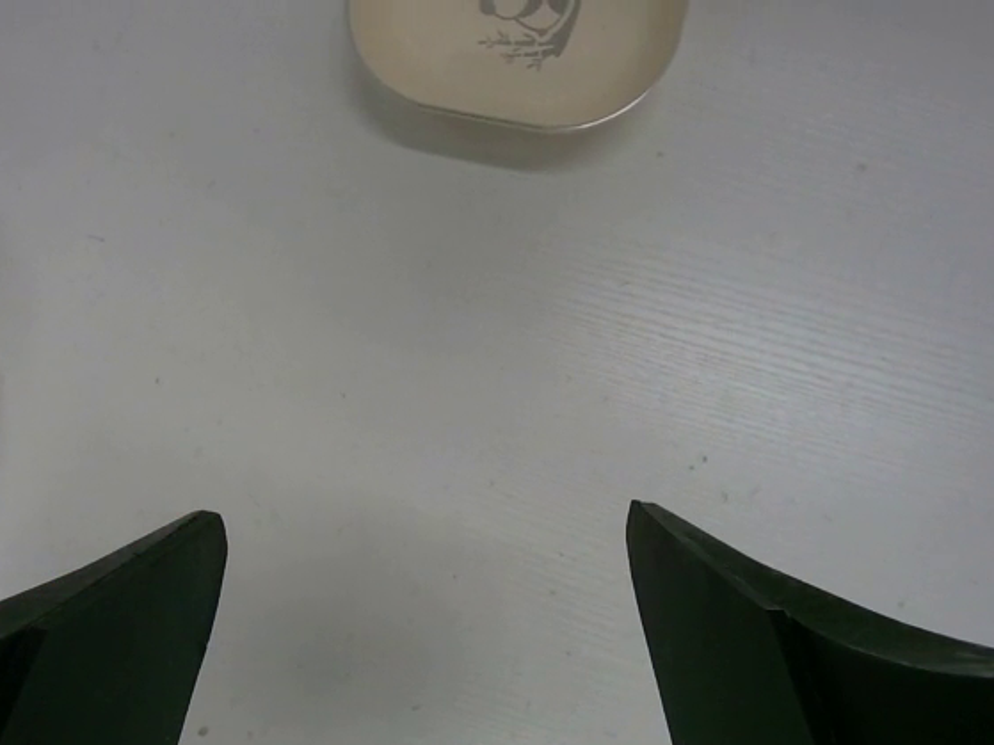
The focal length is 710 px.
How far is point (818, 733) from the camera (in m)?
0.073
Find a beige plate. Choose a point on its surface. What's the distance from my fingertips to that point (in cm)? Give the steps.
Where the fingertips would meet: pixel (425, 522), depth ≈ 14.9 cm
Beige plate: pixel (527, 63), depth ≈ 32.2 cm
Forward = object depth - fingertip depth = 32.2 - 14.9 = 17.3 cm
Right of the fingertips ≈ 4.1 cm
Down from the fingertips ≈ -18.9 cm
Total distance = sqrt(forward^2 + right^2 + down^2) = sqrt(17.3^2 + 4.1^2 + (-18.9)^2) = 25.9 cm
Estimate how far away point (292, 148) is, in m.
0.338
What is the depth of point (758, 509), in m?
0.303
